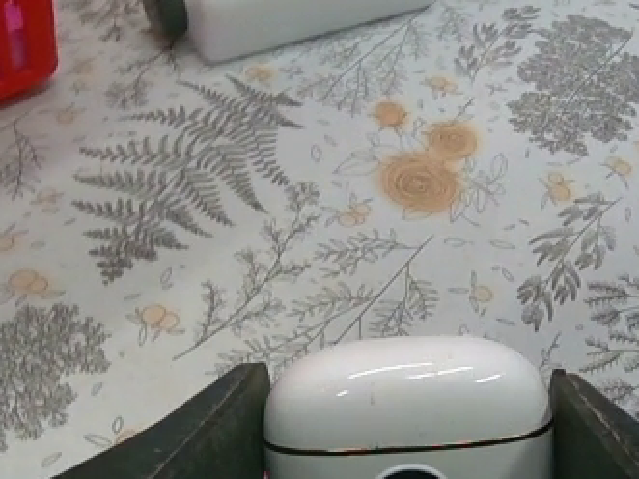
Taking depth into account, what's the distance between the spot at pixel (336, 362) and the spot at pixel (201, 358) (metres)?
About 0.201 metres
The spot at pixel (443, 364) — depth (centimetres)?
About 12.9 centimetres
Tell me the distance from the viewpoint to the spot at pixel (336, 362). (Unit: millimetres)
About 133 millimetres
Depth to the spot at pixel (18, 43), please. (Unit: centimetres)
About 40.0 centimetres
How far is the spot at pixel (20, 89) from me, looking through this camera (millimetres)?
About 416 millimetres
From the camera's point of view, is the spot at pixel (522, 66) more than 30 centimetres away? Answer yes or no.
Yes
